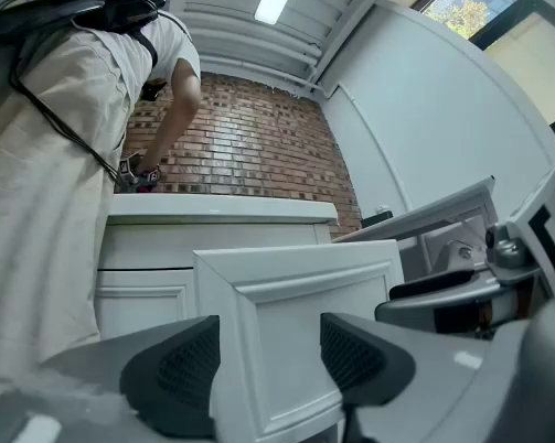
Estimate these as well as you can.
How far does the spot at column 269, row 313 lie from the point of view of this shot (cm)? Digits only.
11
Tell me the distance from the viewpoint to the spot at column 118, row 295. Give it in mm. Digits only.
215
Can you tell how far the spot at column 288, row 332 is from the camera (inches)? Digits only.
4
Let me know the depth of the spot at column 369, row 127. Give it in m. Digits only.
1.15
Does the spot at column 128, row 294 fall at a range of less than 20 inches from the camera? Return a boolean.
True
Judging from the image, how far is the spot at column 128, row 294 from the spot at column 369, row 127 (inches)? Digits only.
64
